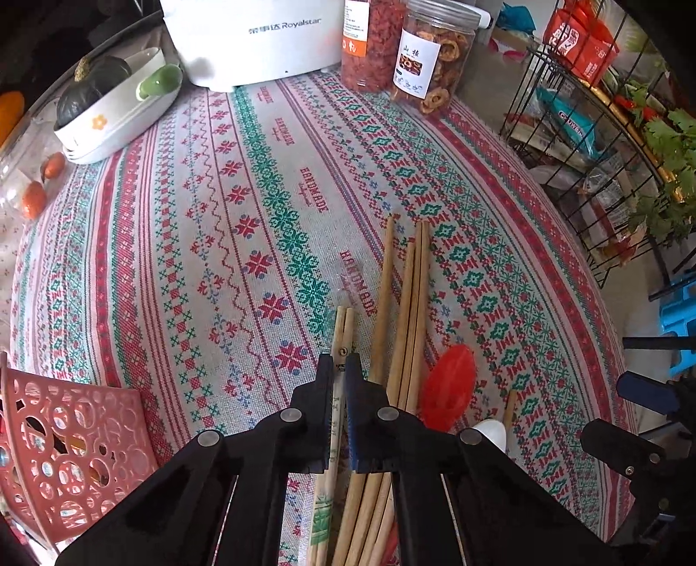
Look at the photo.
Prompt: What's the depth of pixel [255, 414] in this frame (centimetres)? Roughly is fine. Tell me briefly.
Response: It's roughly 12 cm from the lens.

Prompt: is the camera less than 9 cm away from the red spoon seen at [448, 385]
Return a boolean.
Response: False

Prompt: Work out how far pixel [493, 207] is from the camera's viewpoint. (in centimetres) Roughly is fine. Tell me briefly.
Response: Estimated at 17 cm.

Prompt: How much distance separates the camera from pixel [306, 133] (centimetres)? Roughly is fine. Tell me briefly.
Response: Its depth is about 19 cm.

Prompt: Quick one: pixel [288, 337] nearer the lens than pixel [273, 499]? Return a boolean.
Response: False

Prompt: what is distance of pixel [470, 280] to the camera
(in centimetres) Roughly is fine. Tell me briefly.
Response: 15 cm, roughly.

